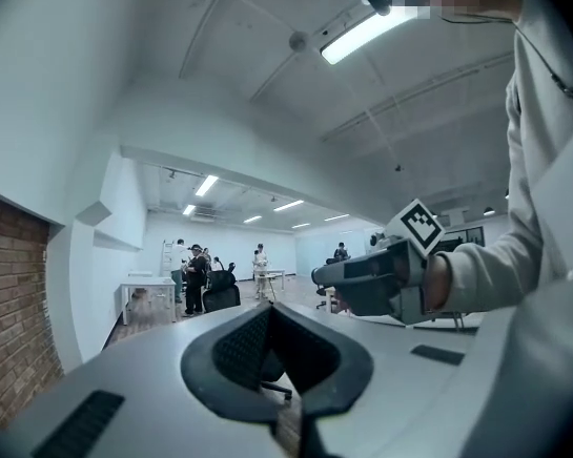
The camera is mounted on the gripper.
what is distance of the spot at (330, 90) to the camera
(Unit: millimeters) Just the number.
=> 1815
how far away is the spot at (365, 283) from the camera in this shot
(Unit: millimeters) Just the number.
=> 208
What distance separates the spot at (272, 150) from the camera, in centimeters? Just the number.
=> 195.6
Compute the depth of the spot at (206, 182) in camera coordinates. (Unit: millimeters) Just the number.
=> 3119
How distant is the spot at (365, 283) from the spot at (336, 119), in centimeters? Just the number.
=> 303.1
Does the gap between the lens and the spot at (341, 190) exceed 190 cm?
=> Yes
